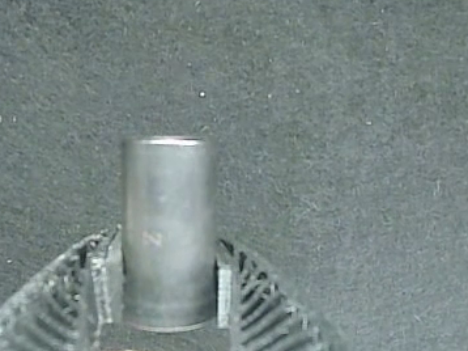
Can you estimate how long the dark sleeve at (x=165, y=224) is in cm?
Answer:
about 3.7 cm
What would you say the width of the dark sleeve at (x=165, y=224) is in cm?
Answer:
about 1.8 cm
